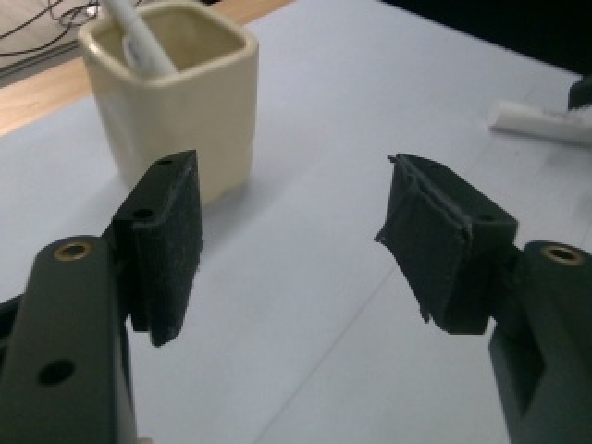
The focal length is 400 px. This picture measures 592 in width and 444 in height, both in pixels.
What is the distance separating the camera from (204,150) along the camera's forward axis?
0.772ft

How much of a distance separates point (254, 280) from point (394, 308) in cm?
8.7

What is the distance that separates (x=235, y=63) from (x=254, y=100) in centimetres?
3.4

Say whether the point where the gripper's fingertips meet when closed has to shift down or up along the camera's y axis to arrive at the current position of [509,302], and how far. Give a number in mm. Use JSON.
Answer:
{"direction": "down", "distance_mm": 20}

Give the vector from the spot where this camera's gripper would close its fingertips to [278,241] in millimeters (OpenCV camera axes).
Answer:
(-9, 18, 162)

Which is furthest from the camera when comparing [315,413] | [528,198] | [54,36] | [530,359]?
[54,36]

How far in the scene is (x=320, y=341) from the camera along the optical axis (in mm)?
228

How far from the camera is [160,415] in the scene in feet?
0.631

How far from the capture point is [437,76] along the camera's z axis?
434 mm

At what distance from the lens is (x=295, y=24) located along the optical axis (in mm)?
476

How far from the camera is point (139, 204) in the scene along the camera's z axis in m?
0.083

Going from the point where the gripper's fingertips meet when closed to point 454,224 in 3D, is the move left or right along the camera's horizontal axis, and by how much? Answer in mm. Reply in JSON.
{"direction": "right", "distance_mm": 35}

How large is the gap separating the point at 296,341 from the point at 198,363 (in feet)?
0.181

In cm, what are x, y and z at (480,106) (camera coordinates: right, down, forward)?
(17.9, -11.3, 40.5)

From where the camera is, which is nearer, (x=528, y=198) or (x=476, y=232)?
(x=476, y=232)

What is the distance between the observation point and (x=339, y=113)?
1.217ft

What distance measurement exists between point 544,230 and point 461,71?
8.76 inches

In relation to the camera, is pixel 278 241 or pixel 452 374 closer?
pixel 452 374

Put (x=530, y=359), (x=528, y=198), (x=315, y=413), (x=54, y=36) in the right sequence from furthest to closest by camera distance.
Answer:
(x=54, y=36) > (x=528, y=198) > (x=315, y=413) > (x=530, y=359)

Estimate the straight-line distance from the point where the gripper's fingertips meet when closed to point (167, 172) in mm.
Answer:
32

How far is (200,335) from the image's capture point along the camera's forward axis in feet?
0.724

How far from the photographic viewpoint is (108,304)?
6.3 cm

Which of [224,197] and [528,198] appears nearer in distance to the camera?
[224,197]

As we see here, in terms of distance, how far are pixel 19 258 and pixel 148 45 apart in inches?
6.11

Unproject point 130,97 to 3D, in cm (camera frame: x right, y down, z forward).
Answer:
(-8.3, -6.2, 19.5)

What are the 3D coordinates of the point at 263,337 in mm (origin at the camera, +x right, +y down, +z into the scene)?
(-19, 65, 225)

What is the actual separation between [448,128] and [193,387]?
30.8cm
